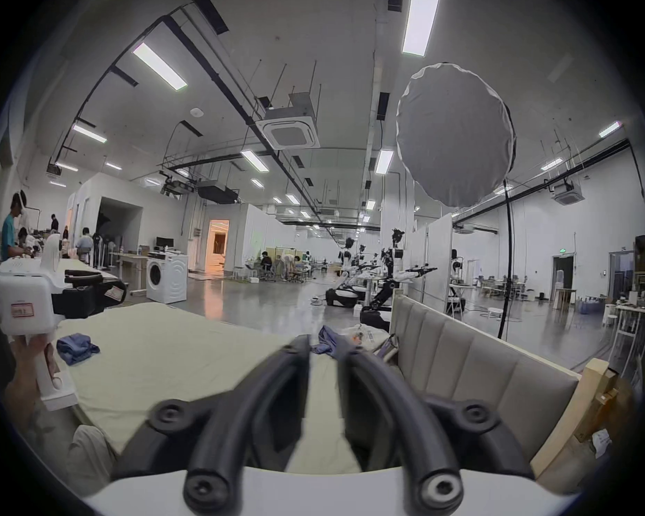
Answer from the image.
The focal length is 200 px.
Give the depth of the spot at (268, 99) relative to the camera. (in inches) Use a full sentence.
From the viewpoint of this photo, the spot at (268, 99) is 163.1 inches away.
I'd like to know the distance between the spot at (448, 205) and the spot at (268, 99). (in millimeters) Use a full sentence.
The spot at (268, 99) lies at a distance from the spot at (448, 205) of about 5590 millimeters.
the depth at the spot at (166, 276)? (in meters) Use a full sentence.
Seen from the camera, the spot at (166, 276) lies at a depth of 2.578 meters.
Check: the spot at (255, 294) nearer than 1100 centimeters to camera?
yes
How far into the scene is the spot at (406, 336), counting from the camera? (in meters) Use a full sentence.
The camera is separated from the spot at (406, 336) by 0.839 meters.
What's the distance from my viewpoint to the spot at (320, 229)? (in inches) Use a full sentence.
The depth of the spot at (320, 229) is 325.2 inches.
